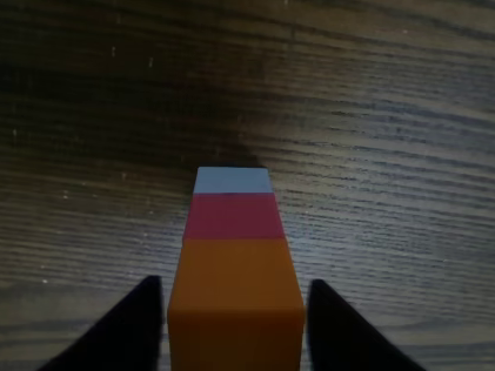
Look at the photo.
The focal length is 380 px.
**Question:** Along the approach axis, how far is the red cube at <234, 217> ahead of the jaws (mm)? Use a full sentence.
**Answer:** Looking down the gripper's axis, the fingertips are behind the red cube at <234, 217> by 15 millimetres.

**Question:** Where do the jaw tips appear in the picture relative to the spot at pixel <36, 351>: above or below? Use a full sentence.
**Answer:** The jaw tips appear above the spot at pixel <36, 351> in the picture.

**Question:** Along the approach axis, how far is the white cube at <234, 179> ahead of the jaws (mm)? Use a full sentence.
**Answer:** Looking down the gripper's axis, the fingertips are behind the white cube at <234, 179> by 44 millimetres.

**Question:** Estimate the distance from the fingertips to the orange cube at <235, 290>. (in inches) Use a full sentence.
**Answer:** The orange cube at <235, 290> is located 0.9 inches from the end effector's fingertips.

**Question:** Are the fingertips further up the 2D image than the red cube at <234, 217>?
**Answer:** No.

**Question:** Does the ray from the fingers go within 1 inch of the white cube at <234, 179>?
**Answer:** Yes.

